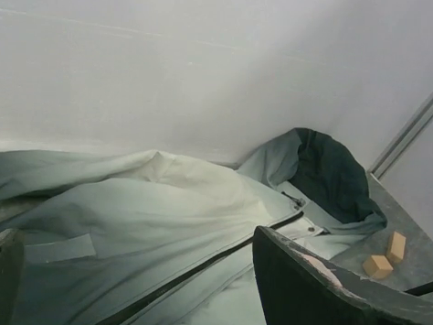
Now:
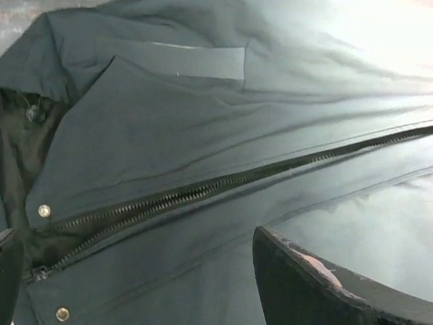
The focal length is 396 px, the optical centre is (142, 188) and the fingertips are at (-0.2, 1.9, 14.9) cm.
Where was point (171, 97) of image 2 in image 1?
[45, 274]
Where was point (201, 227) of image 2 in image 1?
out of view
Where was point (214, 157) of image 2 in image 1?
[89, 309]
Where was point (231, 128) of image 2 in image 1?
[94, 284]
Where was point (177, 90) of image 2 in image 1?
[48, 267]
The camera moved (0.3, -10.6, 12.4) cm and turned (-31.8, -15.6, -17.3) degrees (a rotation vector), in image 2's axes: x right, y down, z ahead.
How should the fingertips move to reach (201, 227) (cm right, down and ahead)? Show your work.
In image 1: out of view, so can't triangulate
Depth ≈ 37.3 cm
Right of the camera = (x - centre x) · depth / focal length = (201 - 142) · 37.3 / 396 = 5.6 cm
Down from the camera = (y - centre y) · depth / focal length = (227 - 188) · 37.3 / 396 = 3.7 cm
From the fingertips = (right, down, depth) - fingertips = (5.6, 3.7, 37.3) - (-0.2, 1.9, 14.9) = (5.8, 1.8, 22.4) cm
Between the fingers? no
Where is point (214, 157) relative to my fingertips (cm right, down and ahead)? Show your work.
In image 1: (89, 309)
Lens distortion: small
Without the rotation = (89, 309) rotated by (31.8, 15.6, 17.3) degrees = (199, 81)
Parallax in y = 81 - 157 = -76 px
Pixels from centre = 81 - 188 = -107 px
Depth = (focal length · move down - pixels from centre · move ahead) / parallax = (396 · (-10.6) - (-107) · 12.4) / (-76) = (-4197.6 - (-1326.8)) / (-76) = -2870.8 / (-76) = 37.8 cm
Right of the camera = (x - centre x) · depth / focal length = (214 - 142) · 37.8 / 396 = 6.9 cm
Down from the camera = (y - centre y) · depth / focal length = (157 - 188) · 37.8 / 396 = -3.0 cm
From the fingertips = (right, down, depth) - fingertips = (6.9, -3.0, 37.8) - (-0.2, 1.9, 14.9) = (7.1, -4.9, 22.9) cm
Between the fingers? no
